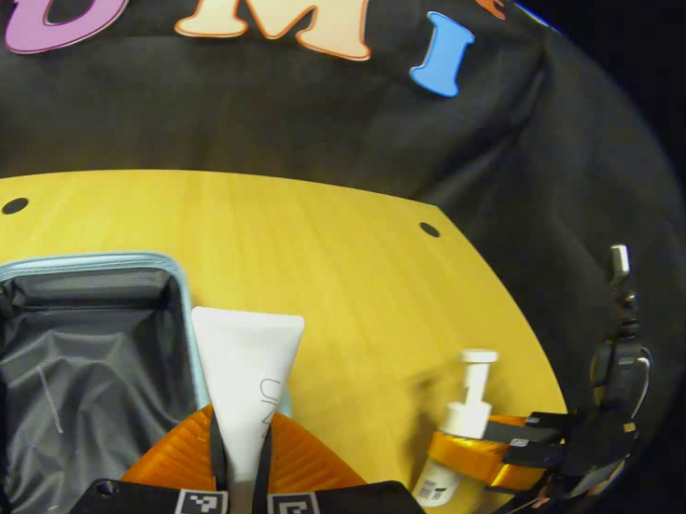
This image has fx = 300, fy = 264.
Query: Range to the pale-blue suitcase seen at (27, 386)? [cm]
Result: It's about 12.6 cm away.
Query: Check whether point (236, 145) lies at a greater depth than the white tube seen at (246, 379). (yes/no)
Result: yes
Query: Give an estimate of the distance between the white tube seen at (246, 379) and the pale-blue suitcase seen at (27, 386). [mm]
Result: Around 242 mm.
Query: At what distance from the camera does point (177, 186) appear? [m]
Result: I'd say 0.474 m.
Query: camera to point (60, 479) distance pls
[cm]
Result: The depth is 8.7 cm.
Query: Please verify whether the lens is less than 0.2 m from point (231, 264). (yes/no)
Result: no
